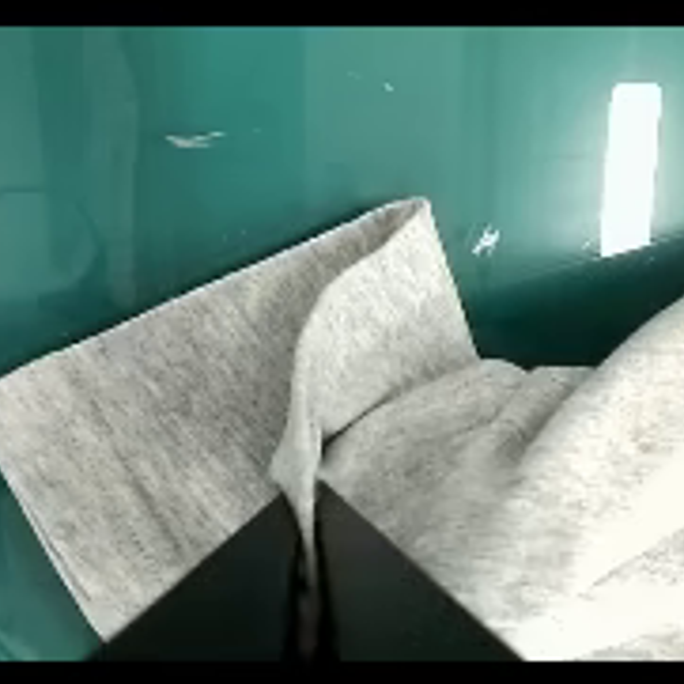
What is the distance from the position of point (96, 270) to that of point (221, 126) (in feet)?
0.131

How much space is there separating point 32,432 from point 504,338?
4.62 inches

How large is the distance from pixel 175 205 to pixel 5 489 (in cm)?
7.1

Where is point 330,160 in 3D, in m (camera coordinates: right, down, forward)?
(-0.003, -0.040, 0.203)

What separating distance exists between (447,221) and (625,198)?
0.053 metres

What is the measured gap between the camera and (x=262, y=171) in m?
0.197

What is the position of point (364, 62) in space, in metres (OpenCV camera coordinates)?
(0.005, -0.062, 0.201)

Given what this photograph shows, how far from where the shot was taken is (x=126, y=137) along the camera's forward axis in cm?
18.4

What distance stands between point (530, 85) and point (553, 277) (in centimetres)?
4.9

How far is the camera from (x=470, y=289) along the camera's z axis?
225 mm

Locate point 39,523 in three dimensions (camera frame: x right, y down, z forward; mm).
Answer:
(-63, 38, 188)

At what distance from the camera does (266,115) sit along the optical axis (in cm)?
19.4

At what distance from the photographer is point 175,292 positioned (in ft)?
0.644

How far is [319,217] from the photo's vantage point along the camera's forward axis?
20.5 centimetres

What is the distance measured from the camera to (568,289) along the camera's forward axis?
9.37 inches

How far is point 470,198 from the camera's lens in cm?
22.1

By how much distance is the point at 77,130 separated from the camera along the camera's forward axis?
0.179 metres

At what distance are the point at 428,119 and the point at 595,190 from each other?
2.05 inches
